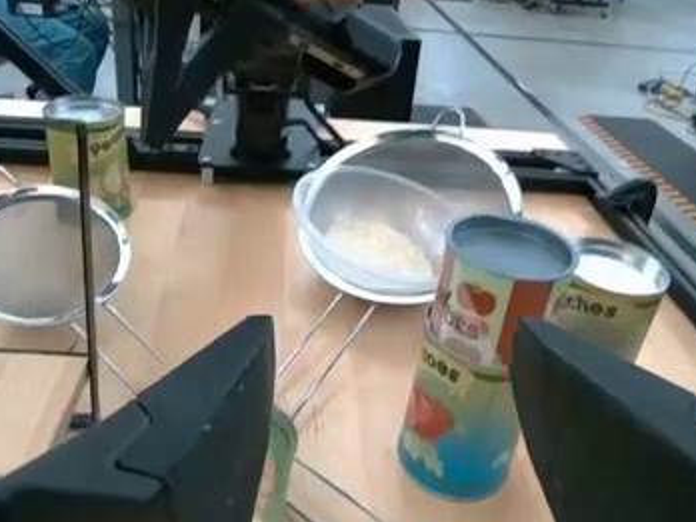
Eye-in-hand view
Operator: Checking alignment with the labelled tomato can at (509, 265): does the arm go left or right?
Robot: Right, judging by the image.
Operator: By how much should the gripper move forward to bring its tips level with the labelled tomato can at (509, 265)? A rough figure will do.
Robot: About 0.19 meters.
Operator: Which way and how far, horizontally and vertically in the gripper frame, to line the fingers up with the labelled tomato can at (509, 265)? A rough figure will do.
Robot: Go 0.07 meters to the right and 0.06 meters down.
